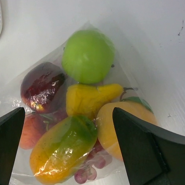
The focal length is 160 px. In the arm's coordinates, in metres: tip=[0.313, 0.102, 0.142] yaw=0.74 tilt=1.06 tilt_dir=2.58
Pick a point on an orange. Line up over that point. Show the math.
Orange: pixel (107, 127)
Where the gripper would land: (89, 111)
Gap right in the image ≈ 0.026 m
Gap up in the image ≈ -0.019 m
Image right, in the arm's axes = (cos(yaw), sin(yaw)) = (cos(0.74), sin(0.74)) = (0.738, 0.674)
Image up, in the arm's axes = (-sin(yaw), cos(yaw)) = (-0.674, 0.738)
Move = gap right * image right + gap up * image up = 0.026 * (0.738, 0.674) + (-0.019) * (-0.674, 0.738) = (0.032, 0.004) m
Target = tip + move = (0.313, 0.102) + (0.032, 0.004) = (0.345, 0.106) m
Distance to move = sqrt(0.032^2 + 0.004^2) = 0.032 m
Lined up already (within 0.02 m)? 0.032 >= 0.02, so no
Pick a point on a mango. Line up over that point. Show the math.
Mango: pixel (62, 149)
Where the gripper would land: (89, 111)
Gap right in the image ≈ -0.023 m
Gap up in the image ≈ -0.043 m
Image right, in the arm's axes = (cos(yaw), sin(yaw)) = (cos(0.74), sin(0.74)) = (0.738, 0.674)
Image up, in the arm's axes = (-sin(yaw), cos(yaw)) = (-0.674, 0.738)
Move = gap right * image right + gap up * image up = -0.023 * (0.738, 0.674) + (-0.043) * (-0.674, 0.738) = (0.012, -0.047) m
Target = tip + move = (0.313, 0.102) + (0.012, -0.047) = (0.325, 0.055) m
Distance to move = sqrt(0.012^2 + (-0.047)^2) = 0.049 m
Lined up already (within 0.02 m)? 0.049 >= 0.02, so no
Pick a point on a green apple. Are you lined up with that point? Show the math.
Green apple: pixel (88, 56)
Where the gripper would land: (89, 111)
Gap right in the image ≈ 0.006 m
Gap up in the image ≈ 0.070 m
Image right, in the arm's axes = (cos(yaw), sin(yaw)) = (cos(0.74), sin(0.74)) = (0.738, 0.674)
Image up, in the arm's axes = (-sin(yaw), cos(yaw)) = (-0.674, 0.738)
Move = gap right * image right + gap up * image up = 0.006 * (0.738, 0.674) + 0.070 * (-0.674, 0.738) = (-0.043, 0.056) m
Target = tip + move = (0.313, 0.102) + (-0.043, 0.056) = (0.270, 0.158) m
Distance to move = sqrt((-0.043)^2 + 0.056^2) = 0.071 m
Lined up (within 0.02 m)? 0.071 >= 0.02, so no
